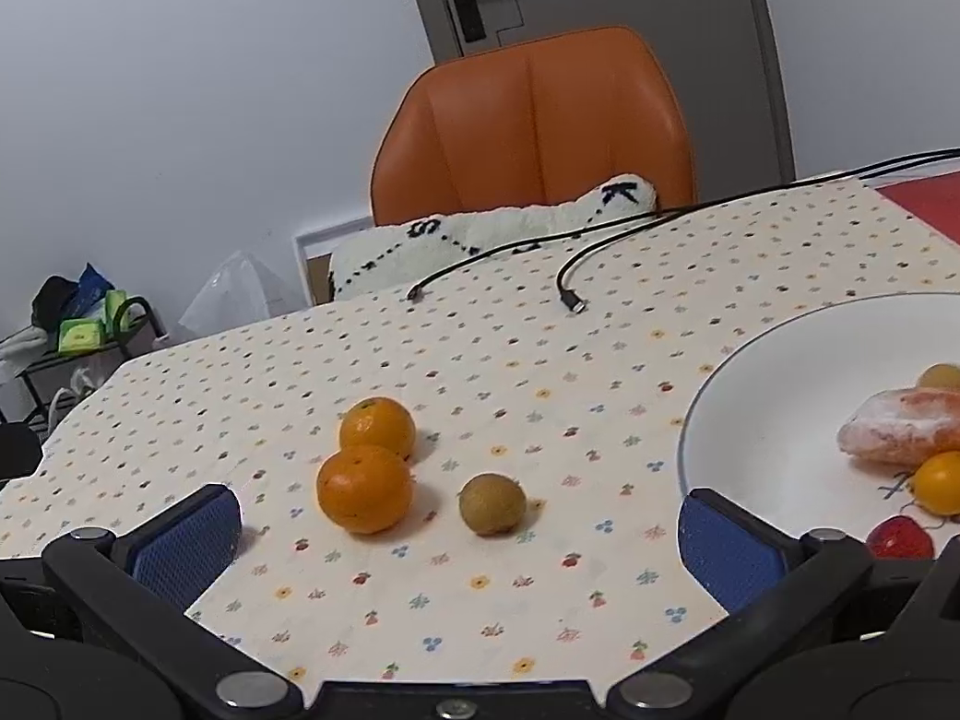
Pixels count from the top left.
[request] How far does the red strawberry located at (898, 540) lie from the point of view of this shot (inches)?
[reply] 7.0 inches
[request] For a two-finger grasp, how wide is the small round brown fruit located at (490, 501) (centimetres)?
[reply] 2.8 centimetres
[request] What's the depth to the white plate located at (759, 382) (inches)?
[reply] 10.9 inches
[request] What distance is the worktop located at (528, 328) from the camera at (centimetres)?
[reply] 45.9 centimetres
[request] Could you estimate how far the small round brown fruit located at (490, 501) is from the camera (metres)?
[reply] 0.281 metres
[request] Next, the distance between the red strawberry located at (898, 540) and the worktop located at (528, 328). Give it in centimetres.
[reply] 30.3 centimetres
